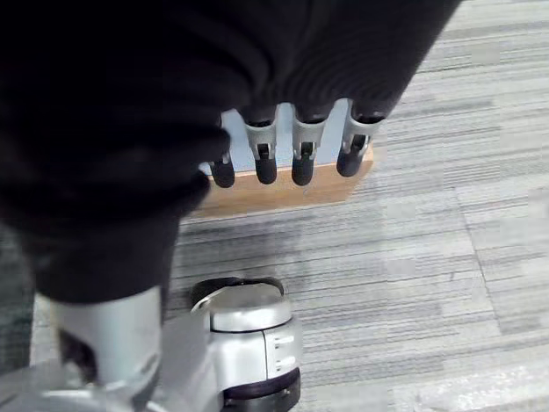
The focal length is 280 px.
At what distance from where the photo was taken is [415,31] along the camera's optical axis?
2.82 inches

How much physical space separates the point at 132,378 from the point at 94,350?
24 mm

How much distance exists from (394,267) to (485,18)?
0.627 metres

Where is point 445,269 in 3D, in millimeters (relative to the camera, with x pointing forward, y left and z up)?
(517, -313, -117)

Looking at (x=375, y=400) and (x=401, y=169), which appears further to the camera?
(x=401, y=169)

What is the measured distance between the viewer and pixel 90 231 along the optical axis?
0.085m

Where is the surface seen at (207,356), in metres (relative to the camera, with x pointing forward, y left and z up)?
(0.214, 0.053, -0.120)

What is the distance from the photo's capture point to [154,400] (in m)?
0.147

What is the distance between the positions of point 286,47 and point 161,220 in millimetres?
66

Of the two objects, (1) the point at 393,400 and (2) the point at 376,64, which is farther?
(1) the point at 393,400

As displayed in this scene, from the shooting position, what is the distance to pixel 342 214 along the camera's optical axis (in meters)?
0.548

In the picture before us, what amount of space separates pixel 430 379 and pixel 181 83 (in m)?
0.589

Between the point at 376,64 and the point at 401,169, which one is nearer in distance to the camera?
the point at 376,64

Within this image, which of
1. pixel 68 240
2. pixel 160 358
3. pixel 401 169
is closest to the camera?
pixel 68 240

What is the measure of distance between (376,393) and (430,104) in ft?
1.890

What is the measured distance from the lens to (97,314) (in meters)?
0.102

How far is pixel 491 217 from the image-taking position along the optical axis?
542 mm

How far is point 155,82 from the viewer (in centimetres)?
6.6

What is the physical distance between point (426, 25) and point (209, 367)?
240mm

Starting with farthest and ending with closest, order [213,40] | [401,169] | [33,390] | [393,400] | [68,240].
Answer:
[401,169] → [393,400] → [33,390] → [68,240] → [213,40]

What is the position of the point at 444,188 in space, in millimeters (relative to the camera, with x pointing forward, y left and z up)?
(560, -333, 34)

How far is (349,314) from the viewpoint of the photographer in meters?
0.496

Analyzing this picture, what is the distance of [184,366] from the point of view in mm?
187
